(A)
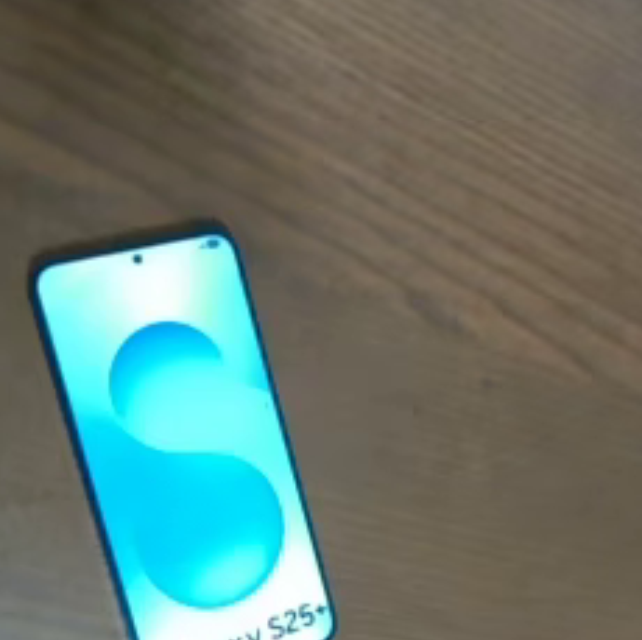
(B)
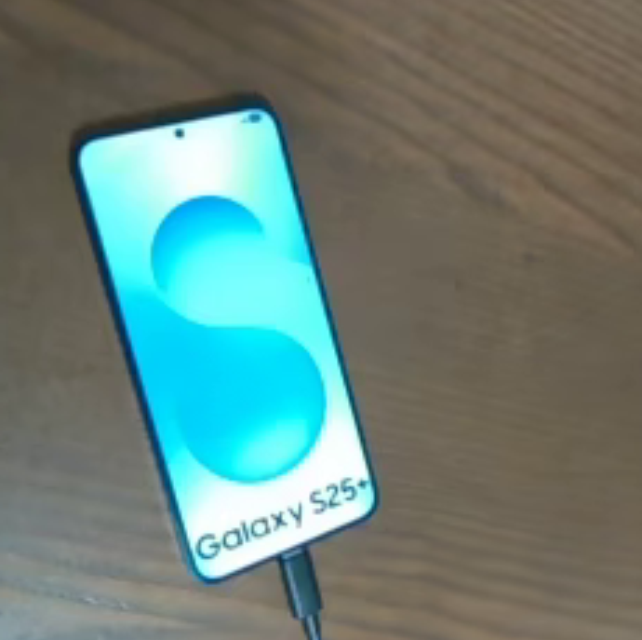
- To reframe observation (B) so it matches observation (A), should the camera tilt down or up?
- up
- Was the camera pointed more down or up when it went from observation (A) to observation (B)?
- down
